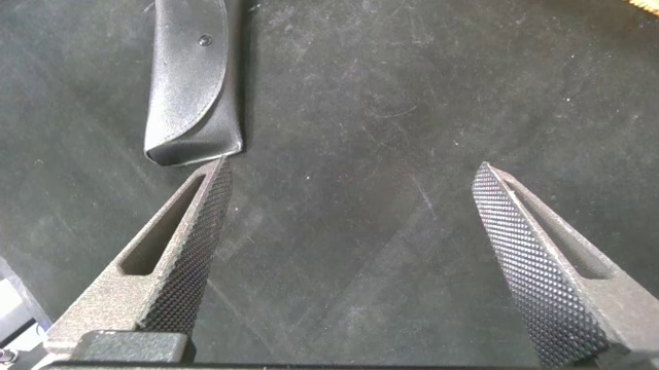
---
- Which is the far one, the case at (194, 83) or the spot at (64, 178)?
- The spot at (64, 178)
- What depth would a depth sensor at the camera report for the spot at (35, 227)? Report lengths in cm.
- 30.0 cm
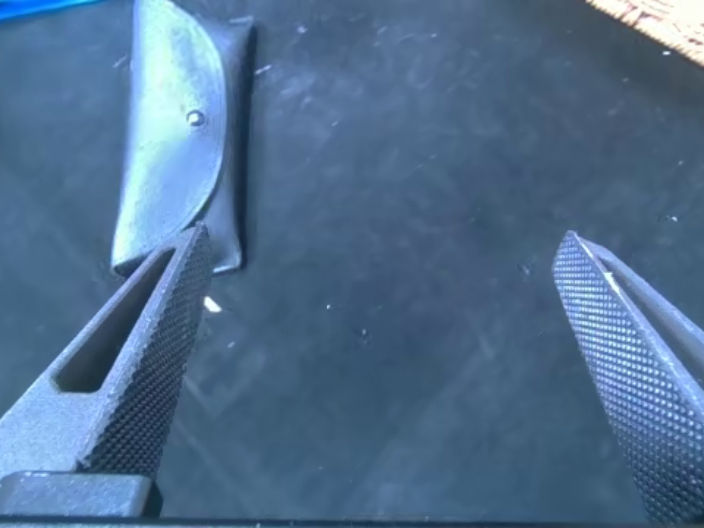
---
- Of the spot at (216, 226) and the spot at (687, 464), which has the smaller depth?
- The spot at (687, 464)
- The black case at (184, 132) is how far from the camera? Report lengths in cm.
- 26.9 cm
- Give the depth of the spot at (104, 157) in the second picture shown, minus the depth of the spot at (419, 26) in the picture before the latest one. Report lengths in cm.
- 6.7 cm
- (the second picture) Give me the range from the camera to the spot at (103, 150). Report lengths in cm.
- 31.6 cm
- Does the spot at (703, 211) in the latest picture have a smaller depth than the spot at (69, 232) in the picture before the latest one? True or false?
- True
